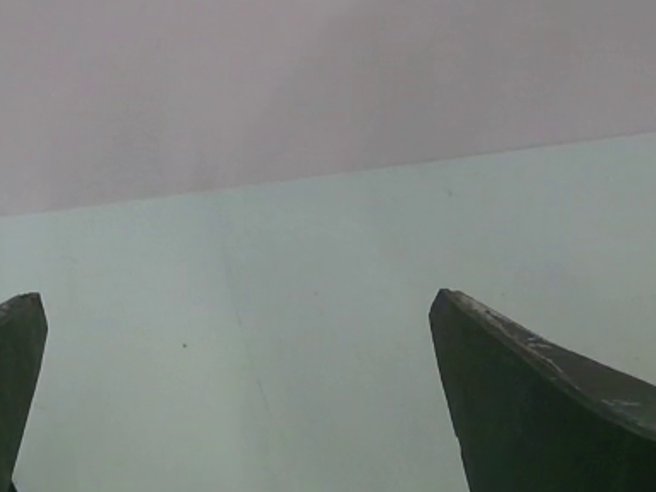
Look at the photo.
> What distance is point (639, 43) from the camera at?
734mm.
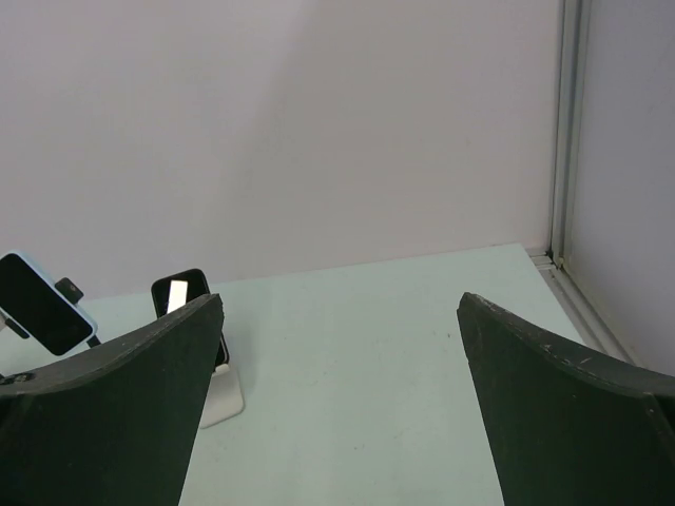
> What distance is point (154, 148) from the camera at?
737mm.
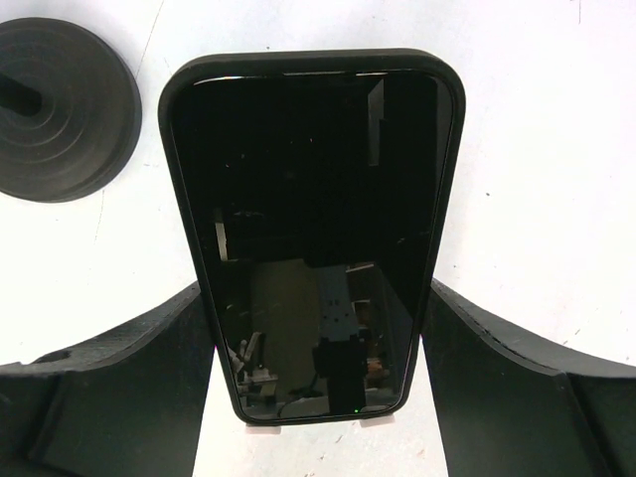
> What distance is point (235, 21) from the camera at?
249mm.
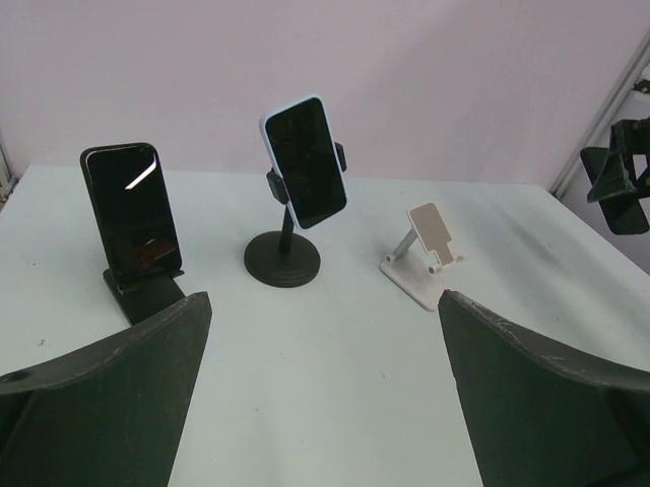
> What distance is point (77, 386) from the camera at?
75mm.
